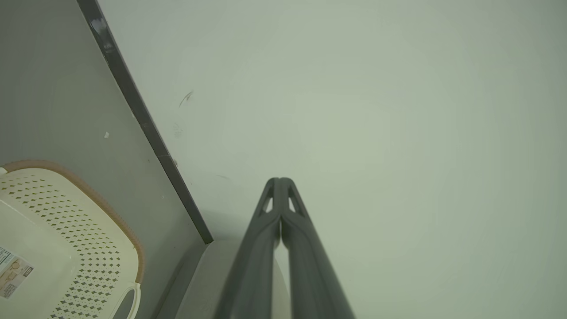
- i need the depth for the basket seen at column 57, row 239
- In camera coordinates, the basket seen at column 57, row 239 has a depth of 36.4 cm.
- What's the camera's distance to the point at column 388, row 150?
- The point at column 388, row 150 has a depth from the camera of 54.1 cm.
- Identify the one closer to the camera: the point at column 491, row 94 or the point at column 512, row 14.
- Comparing how far the point at column 491, row 94 and the point at column 512, row 14 are from the camera, the nearer is the point at column 512, row 14.
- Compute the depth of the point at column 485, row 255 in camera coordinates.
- The depth of the point at column 485, row 255 is 68.6 cm.
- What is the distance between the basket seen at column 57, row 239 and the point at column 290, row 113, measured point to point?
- The actual distance between the basket seen at column 57, row 239 and the point at column 290, row 113 is close to 52.5 cm.
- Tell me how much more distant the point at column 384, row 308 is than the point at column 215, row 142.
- Subtracting the depth of the point at column 215, row 142 from that of the point at column 384, row 308 gives 39.2 cm.
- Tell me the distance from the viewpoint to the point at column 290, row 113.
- Relative to the camera, the point at column 290, row 113 sits at a depth of 52.5 cm.
